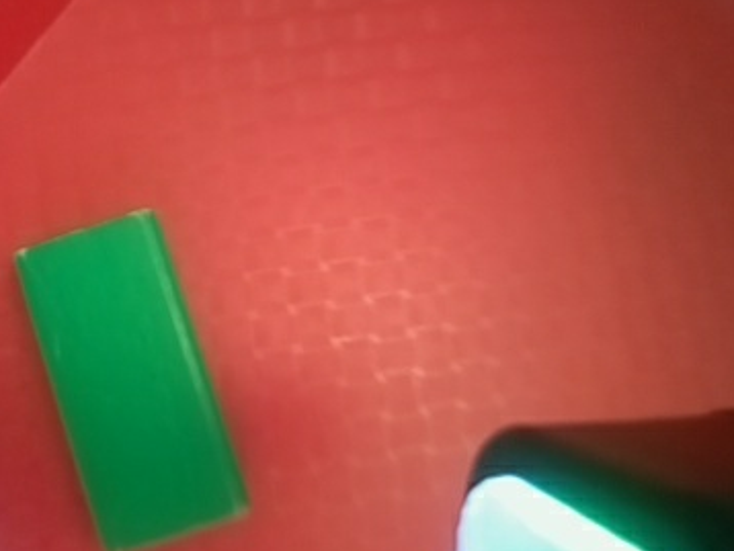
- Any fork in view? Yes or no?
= no
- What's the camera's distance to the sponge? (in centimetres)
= not in frame
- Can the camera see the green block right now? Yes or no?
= yes
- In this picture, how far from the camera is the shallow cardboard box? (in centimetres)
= shallow cardboard box not visible
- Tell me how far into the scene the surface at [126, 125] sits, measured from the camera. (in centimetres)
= 14
